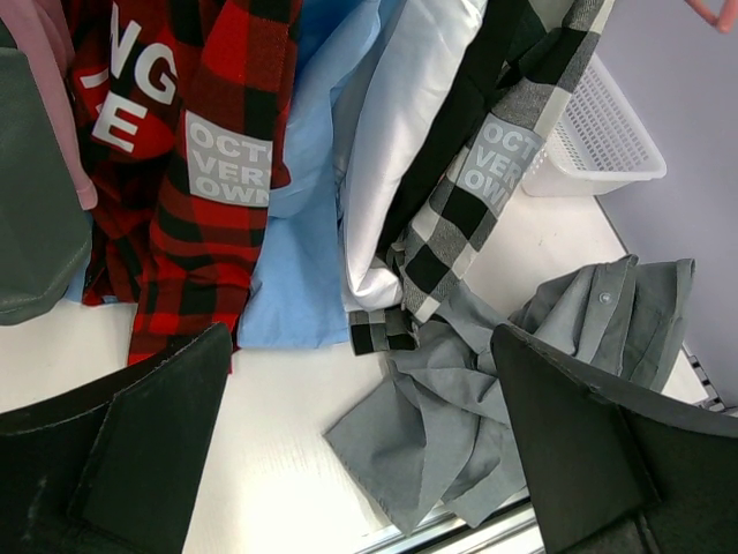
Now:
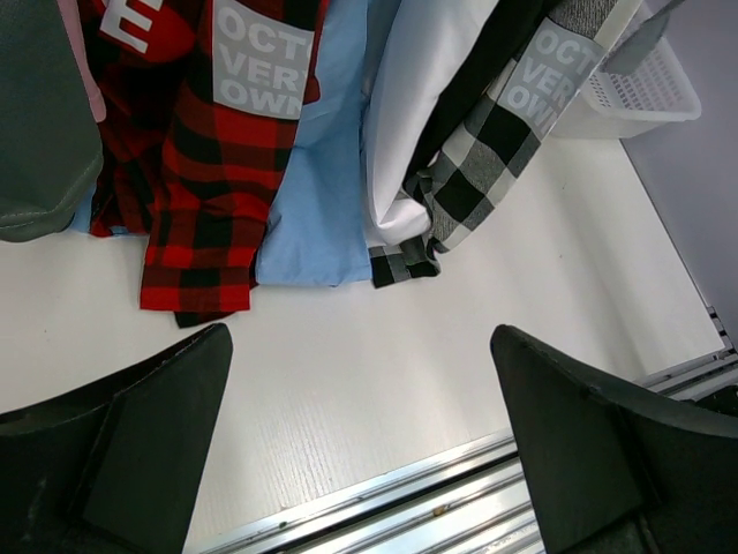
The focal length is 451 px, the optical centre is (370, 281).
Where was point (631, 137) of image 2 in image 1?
[604, 194]
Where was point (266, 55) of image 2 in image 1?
[233, 159]
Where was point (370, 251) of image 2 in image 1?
[350, 316]
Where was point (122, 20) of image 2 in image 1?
[111, 127]
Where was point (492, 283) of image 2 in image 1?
hidden
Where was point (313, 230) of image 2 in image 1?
[293, 295]
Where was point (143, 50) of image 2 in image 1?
[130, 149]
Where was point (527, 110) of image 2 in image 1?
[483, 190]
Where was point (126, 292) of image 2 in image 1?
[115, 358]
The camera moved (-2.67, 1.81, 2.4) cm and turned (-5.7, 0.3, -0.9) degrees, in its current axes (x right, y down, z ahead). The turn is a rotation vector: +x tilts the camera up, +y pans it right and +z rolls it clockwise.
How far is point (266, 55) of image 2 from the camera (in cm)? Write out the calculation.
Same point in image 1: (233, 159)
Lens distortion: small
With the camera's turn undone = (233, 159) rotated by (5.7, -0.3, 0.9) degrees = (228, 107)
Parallax in y = 107 - 55 = 52 px
Pixels from centre = 107 - 281 = -174 px
Depth = (focal length * move down - pixels from centre * move ahead) / parallax = (451 * 1.81 - (-174) * 2.4) / 52 = (816.31 - (-417.6)) / 52 = 1233.91 / 52 = 23.7 cm
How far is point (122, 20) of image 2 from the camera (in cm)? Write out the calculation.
Same point in image 1: (111, 127)
Lens distortion: small
With the camera's turn undone = (111, 127) rotated by (5.7, -0.3, 0.9) degrees = (100, 70)
Parallax in y = 70 - 20 = 50 px
Pixels from centre = 70 - 281 = -211 px
Depth = (focal length * move down - pixels from centre * move ahead) / parallax = (451 * 1.81 - (-211) * 2.4) / 50 = (816.31 - (-506.4)) / 50 = 1322.71 / 50 = 26.5 cm
